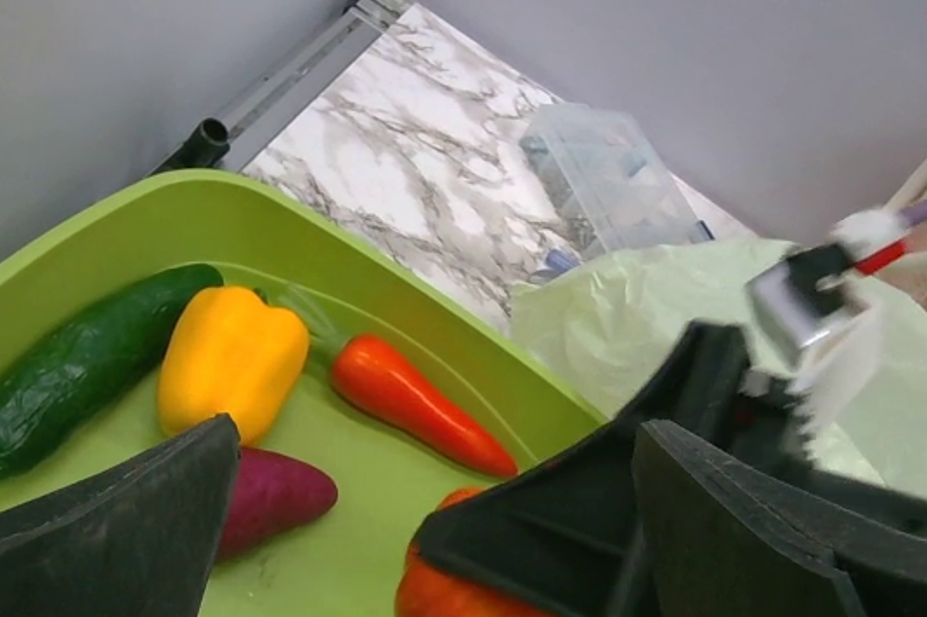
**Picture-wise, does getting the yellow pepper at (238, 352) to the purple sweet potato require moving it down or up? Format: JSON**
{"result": "down"}

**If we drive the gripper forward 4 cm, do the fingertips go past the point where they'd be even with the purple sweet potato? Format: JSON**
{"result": false}

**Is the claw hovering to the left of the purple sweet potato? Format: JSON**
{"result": false}

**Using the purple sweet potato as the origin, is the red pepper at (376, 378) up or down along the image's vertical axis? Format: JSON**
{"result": "up"}

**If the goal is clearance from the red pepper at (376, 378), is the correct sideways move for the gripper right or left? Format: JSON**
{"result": "right"}

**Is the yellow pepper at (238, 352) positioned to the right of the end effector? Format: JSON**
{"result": false}

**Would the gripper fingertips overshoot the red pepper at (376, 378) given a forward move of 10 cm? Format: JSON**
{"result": false}

